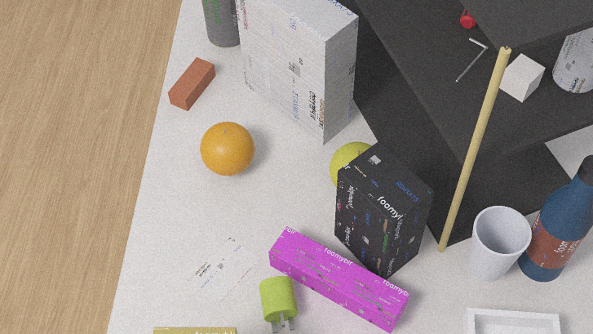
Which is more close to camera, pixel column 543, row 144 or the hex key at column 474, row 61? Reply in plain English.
The hex key at column 474, row 61 is nearer the lens.
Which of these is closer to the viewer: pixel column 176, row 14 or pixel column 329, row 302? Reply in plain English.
Looks like pixel column 329, row 302.
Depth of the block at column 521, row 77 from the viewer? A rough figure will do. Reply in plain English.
I'd say 84 cm.
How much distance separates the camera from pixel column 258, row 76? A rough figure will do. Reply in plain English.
Depth: 109 cm.
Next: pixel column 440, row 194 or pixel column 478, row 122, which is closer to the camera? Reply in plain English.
The closer one is pixel column 478, row 122.
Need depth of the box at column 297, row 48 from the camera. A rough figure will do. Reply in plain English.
About 95 cm.
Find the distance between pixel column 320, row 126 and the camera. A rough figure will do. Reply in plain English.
104 cm or so.
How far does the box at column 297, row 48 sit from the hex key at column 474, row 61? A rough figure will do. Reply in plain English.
That's roughly 23 cm.
